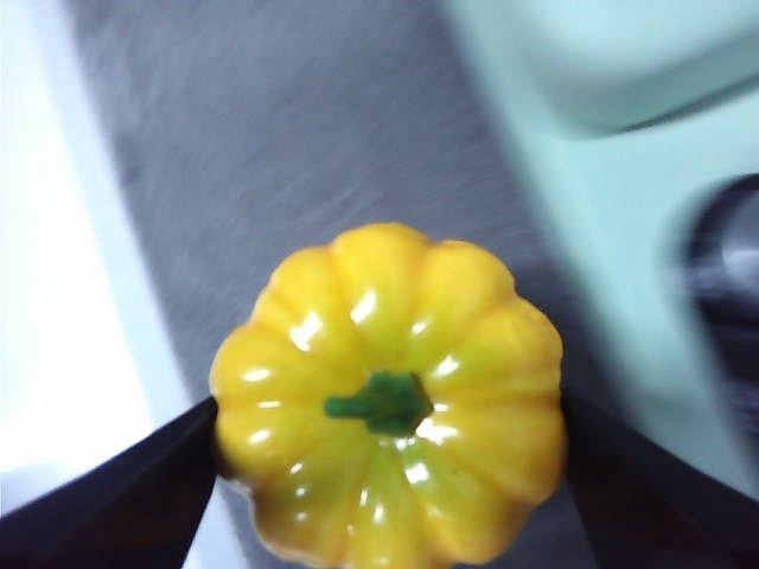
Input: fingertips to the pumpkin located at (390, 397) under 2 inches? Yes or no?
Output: yes
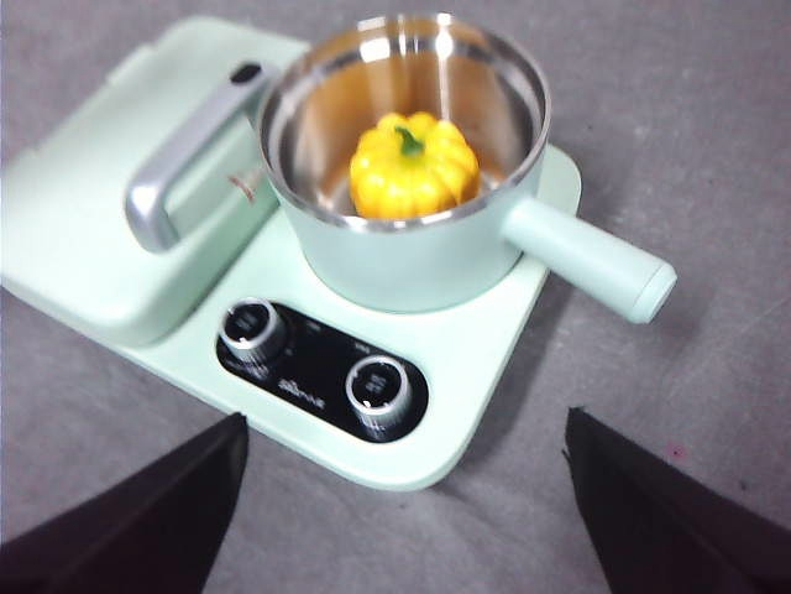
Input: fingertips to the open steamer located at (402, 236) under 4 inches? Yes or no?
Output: no
